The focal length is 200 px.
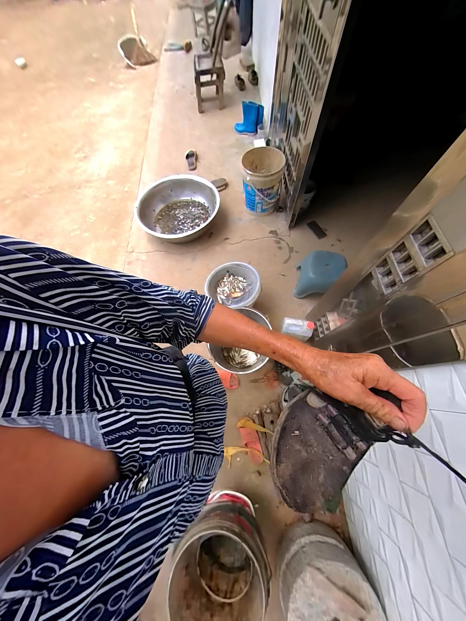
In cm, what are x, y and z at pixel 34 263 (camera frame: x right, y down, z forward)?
(-13.6, -3.2, 13.5)

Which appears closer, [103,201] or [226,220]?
[226,220]

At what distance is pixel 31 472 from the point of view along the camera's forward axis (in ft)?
0.375

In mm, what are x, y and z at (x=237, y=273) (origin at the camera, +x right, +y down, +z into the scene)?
(29, -222, 1171)

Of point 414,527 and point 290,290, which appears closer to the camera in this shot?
point 414,527

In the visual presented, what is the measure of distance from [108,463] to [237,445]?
104.6cm

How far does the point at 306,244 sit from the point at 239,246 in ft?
1.716

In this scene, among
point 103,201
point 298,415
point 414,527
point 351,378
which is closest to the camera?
point 351,378

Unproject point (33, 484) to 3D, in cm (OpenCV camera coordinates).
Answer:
(-11.6, 10.1, 11.5)

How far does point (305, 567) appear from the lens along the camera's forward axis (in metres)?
0.705

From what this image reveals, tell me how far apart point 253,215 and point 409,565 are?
182.5 centimetres

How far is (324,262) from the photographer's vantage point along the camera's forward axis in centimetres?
118.6

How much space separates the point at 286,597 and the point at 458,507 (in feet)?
2.323

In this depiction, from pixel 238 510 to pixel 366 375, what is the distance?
3.100 ft

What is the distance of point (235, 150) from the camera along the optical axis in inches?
73.32

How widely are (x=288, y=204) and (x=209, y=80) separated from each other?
1.403 metres

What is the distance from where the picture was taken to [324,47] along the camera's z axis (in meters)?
1.144

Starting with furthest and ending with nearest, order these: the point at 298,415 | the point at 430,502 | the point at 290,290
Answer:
the point at 290,290, the point at 430,502, the point at 298,415

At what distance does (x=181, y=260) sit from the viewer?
1461 mm

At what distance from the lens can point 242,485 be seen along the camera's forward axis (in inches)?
38.33

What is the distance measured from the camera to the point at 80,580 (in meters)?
0.124

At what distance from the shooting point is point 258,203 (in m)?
1.470

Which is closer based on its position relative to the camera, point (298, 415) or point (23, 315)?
point (23, 315)
